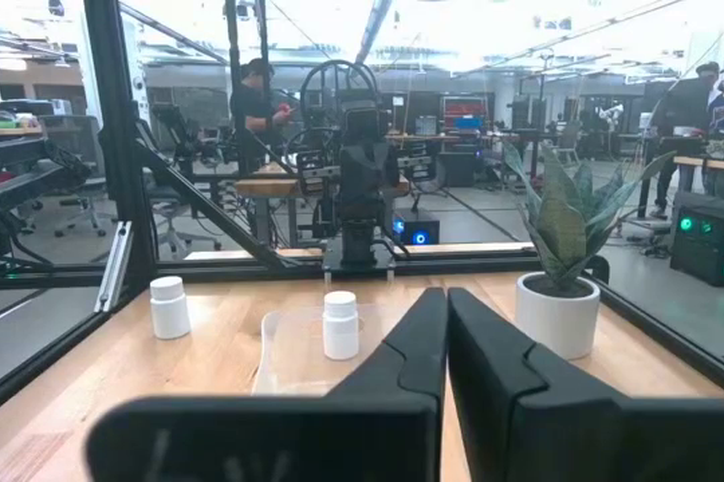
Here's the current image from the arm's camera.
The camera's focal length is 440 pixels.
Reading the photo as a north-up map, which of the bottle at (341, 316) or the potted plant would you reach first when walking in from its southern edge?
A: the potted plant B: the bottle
B
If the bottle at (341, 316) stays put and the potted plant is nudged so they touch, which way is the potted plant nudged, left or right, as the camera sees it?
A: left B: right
A
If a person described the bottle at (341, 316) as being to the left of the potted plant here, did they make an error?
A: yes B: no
B
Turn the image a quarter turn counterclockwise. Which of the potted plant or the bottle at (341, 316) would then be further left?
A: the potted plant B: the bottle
A
